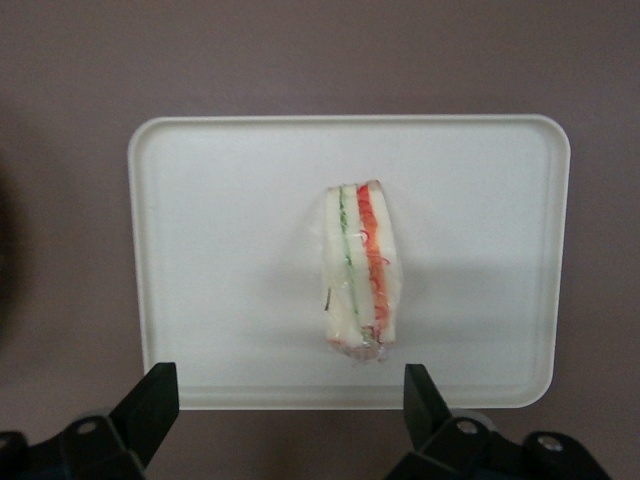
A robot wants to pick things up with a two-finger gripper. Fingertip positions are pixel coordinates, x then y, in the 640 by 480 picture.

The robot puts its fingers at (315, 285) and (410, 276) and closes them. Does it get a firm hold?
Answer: Yes

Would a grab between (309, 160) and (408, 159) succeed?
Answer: No

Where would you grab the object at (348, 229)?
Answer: [[312, 269], [411, 264]]

